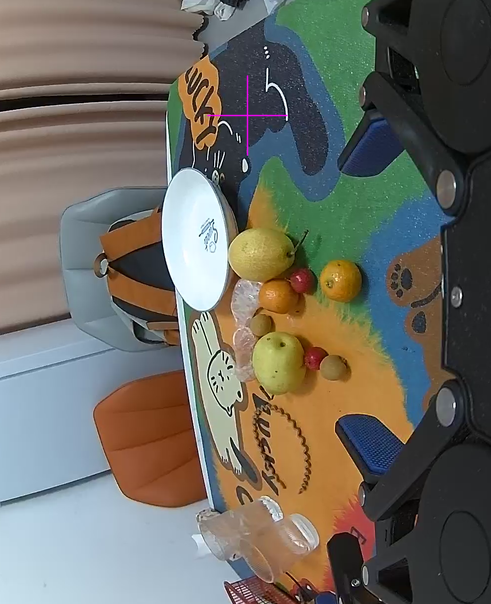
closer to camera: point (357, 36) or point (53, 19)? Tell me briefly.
Closer: point (357, 36)
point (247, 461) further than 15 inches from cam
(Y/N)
Y
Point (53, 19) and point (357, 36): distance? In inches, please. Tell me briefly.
Best guess: 68.0 inches.
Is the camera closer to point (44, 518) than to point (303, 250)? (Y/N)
N
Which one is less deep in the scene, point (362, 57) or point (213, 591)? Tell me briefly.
Point (362, 57) sits closer.
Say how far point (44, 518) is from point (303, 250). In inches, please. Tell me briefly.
It's about 51.7 inches.
